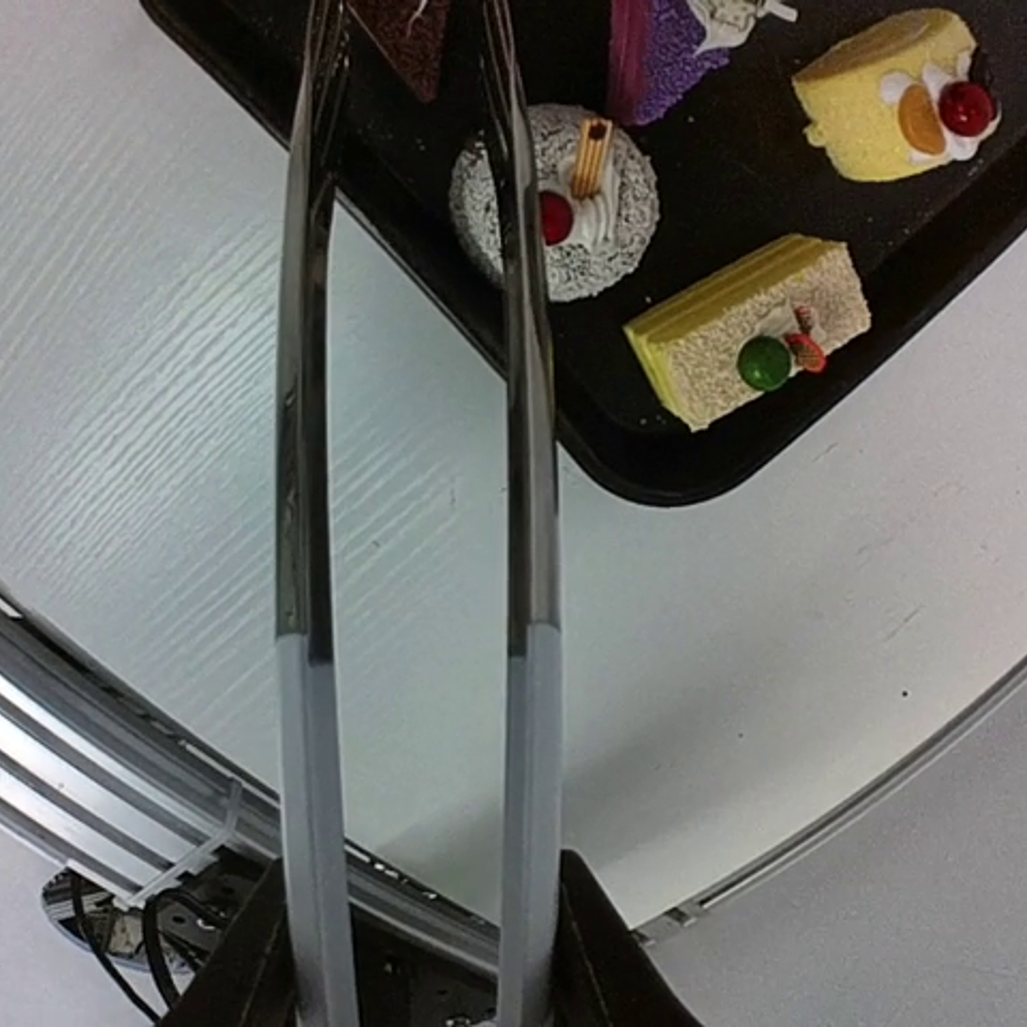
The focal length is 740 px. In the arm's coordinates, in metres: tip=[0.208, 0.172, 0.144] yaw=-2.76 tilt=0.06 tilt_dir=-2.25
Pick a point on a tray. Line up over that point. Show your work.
Tray: at (743, 182)
Spot straight below the gripper: (398, 482)
Gap right in the picture ≈ 0.104 m
Gap up in the picture ≈ 0.095 m
Picture right, in the arm's axes = (cos(yaw), sin(yaw)) = (cos(-2.76), sin(-2.76)) = (-0.928, -0.372)
Picture up, in the arm's axes = (-sin(yaw), cos(yaw)) = (0.372, -0.928)
Move = gap right × picture right + gap up × picture up = 0.104 × (-0.928, -0.372) + 0.095 × (0.372, -0.928) = (-0.061, -0.127) m
Goal = tip + move = (0.208, 0.172) + (-0.061, -0.127) = (0.147, 0.045) m
Distance to move = √((-0.061)² + (-0.127)²) = 0.141 m
Lined up to begin with (within 0.02 m)? 0.141 ≥ 0.02, so no
